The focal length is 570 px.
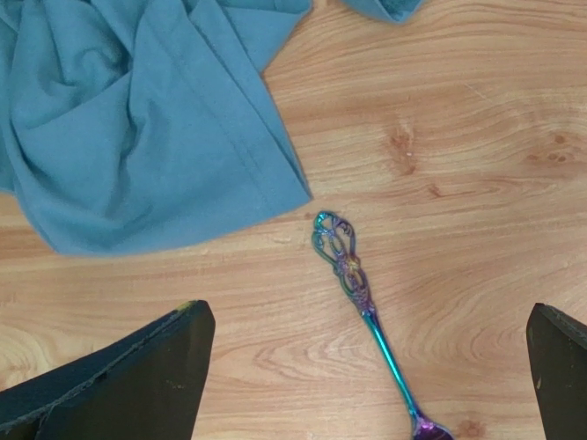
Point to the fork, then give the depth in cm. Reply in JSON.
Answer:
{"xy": [399, 381], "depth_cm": 32.6}

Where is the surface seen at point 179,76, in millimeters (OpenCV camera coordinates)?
(-64, -83, 344)

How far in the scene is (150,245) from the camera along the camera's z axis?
0.35 m

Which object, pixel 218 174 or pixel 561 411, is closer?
pixel 561 411

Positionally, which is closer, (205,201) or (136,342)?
(136,342)

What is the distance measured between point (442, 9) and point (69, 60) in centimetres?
21.3

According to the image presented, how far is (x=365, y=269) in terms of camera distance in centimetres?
33.7

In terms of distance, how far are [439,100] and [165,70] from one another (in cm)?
16.0

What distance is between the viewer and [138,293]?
14.42 inches

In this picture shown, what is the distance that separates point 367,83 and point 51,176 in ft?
0.61

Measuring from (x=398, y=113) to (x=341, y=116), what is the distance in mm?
34

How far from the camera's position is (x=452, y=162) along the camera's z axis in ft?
1.08

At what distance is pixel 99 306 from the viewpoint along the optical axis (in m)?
0.37

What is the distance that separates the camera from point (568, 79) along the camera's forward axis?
0.32 m

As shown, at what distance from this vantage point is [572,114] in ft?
1.03

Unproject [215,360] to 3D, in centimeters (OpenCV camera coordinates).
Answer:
(-4.7, 8.6, 35.4)

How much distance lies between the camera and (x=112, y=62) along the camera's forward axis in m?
0.34
